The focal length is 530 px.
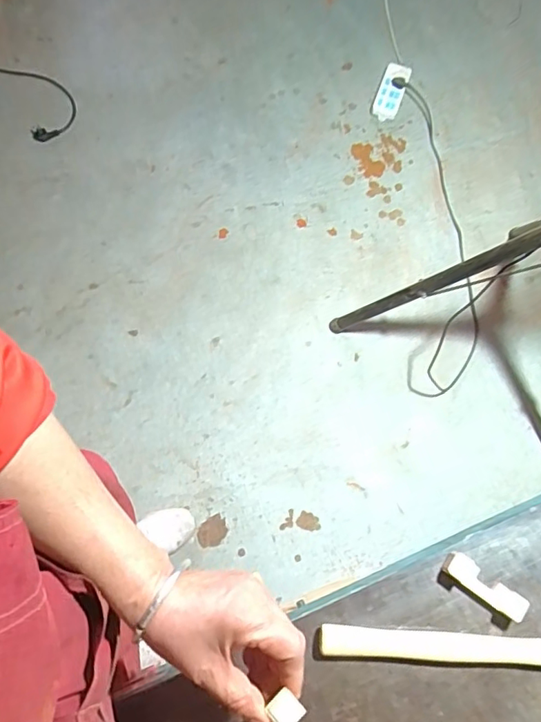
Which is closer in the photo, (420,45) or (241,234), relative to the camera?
(241,234)

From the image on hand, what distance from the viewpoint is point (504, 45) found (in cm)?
167.6

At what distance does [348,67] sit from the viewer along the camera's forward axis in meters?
1.617

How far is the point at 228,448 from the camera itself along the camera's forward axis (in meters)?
1.322

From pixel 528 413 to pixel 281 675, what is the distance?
1172 mm

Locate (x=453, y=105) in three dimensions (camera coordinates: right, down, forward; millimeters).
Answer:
(556, -776, 1601)

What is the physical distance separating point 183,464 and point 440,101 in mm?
1304

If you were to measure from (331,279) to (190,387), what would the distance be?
19.01 inches

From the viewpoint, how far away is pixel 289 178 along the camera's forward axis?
1508 mm

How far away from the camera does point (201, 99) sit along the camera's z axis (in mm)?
1552

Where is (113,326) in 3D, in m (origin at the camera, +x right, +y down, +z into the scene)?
(-0.416, -0.091, 1.399)

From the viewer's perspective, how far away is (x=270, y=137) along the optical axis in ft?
5.124

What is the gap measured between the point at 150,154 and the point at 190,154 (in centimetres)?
11.8

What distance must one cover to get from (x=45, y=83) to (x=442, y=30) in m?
1.242

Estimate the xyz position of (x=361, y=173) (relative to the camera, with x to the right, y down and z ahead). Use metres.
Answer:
(0.267, -0.548, 1.543)

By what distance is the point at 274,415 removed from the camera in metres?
1.353

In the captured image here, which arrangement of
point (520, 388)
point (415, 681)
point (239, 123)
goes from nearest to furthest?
1. point (415, 681)
2. point (520, 388)
3. point (239, 123)

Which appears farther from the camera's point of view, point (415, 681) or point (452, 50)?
point (452, 50)

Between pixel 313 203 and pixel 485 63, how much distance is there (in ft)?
2.448

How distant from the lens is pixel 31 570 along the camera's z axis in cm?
23.7

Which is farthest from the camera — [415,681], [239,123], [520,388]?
[239,123]

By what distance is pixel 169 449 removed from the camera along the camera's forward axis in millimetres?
1311

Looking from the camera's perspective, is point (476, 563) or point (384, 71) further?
point (384, 71)
